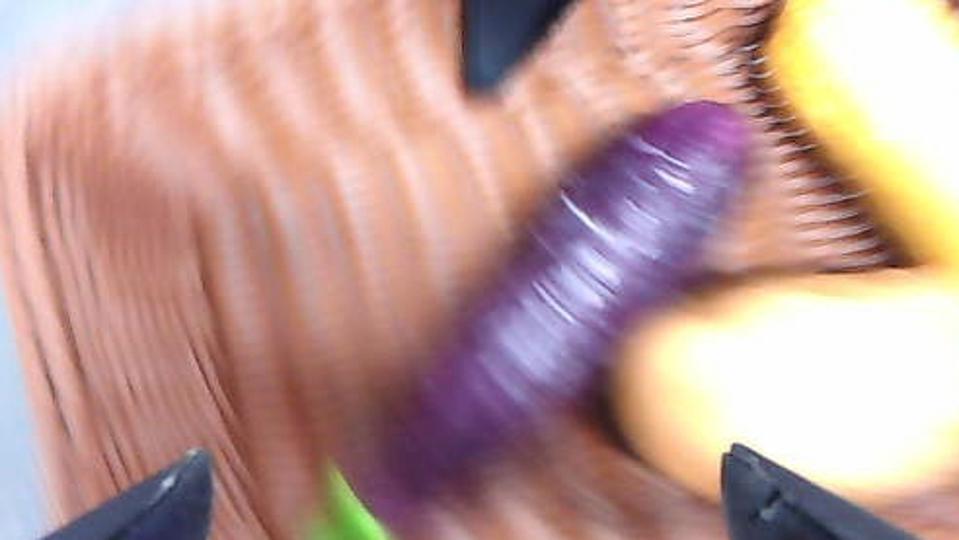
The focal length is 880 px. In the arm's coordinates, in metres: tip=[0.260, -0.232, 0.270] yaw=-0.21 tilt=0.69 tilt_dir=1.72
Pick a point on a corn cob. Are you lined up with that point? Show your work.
Corn cob: at (930, 160)
Spot straight below the gripper: (635, 524)
Offset right in the picture ~ 0.104 m
Offset up in the picture ~ 0.105 m
Picture right, in the arm's axes = (cos(yaw), sin(yaw)) = (cos(-0.21), sin(-0.21)) = (0.978, -0.208)
Picture up, in the arm's axes = (-sin(yaw), cos(yaw)) = (0.208, 0.978)
Move = offset right * picture right + offset up * picture up = 0.104 * (0.978, -0.208) + 0.105 * (0.208, 0.978) = (0.124, 0.081) m
New position = tip + move = (0.260, -0.232) + (0.124, 0.081) = (0.384, -0.151) m
Distance to move = sqrt(0.124**2 + 0.081**2) = 0.148 m
Lined up (within 0.02 m)? 0.148 >= 0.02, so no
